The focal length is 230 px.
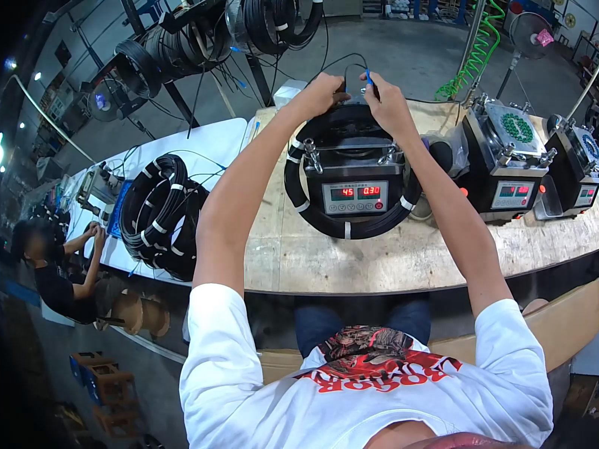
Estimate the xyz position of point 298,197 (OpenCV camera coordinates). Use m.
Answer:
(-0.003, -0.060, 0.513)

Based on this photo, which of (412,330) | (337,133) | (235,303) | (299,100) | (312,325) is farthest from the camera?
(312,325)

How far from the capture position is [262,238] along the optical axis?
2.308 ft

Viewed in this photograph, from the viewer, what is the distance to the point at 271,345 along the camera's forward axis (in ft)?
4.64

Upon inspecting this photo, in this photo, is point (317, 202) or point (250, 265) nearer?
point (317, 202)

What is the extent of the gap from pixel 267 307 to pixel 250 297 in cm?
12.6

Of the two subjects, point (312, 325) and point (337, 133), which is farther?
point (312, 325)

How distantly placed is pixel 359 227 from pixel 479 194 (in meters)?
0.36

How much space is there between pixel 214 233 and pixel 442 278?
0.58m

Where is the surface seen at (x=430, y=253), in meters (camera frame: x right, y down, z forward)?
(0.365, 0.089, 0.570)

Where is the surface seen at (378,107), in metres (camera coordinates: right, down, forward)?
(0.134, -0.208, 0.351)

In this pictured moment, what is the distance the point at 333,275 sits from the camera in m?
0.62

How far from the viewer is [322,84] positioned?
362mm

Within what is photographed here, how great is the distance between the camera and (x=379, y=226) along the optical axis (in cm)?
50.1

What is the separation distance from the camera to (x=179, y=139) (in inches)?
41.22

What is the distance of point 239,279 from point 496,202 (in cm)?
62.6

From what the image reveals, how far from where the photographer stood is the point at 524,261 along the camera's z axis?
0.46m

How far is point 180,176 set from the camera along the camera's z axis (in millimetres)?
564

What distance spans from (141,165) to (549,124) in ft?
7.30

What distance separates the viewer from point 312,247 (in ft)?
2.17

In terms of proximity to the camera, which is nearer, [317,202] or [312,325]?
[317,202]

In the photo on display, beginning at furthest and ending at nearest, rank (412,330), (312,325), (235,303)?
(312,325) → (412,330) → (235,303)

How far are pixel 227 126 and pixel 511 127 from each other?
1110mm
